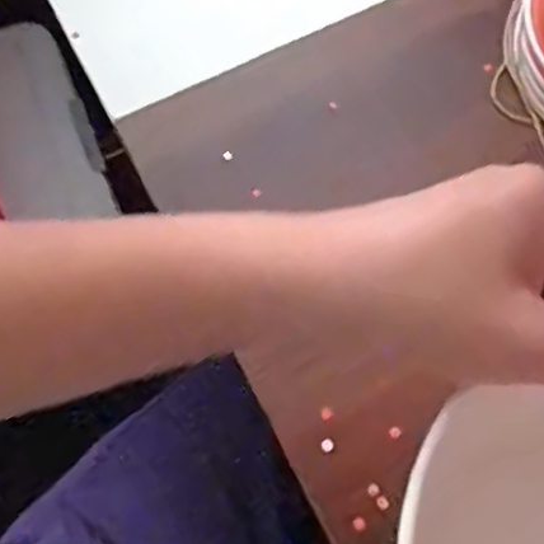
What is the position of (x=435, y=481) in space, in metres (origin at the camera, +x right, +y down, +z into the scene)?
(0.077, 0.096, 0.371)

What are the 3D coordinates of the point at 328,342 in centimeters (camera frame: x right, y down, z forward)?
(2.9, 3.4, 38.4)

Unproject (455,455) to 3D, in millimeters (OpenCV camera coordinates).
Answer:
(86, 84, 368)

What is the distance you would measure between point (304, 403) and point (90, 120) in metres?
0.67

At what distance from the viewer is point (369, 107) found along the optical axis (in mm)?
472

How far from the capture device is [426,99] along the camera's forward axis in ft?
1.58

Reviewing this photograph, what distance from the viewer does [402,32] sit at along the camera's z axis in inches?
18.55

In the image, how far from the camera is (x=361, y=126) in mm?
471

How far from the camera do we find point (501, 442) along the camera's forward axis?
364 millimetres

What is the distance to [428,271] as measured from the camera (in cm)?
23.7

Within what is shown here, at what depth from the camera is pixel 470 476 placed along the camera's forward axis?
369mm

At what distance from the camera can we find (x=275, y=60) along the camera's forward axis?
45.9 centimetres

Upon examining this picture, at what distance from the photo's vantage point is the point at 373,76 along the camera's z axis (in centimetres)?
47.1

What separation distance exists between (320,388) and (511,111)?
8.24 inches
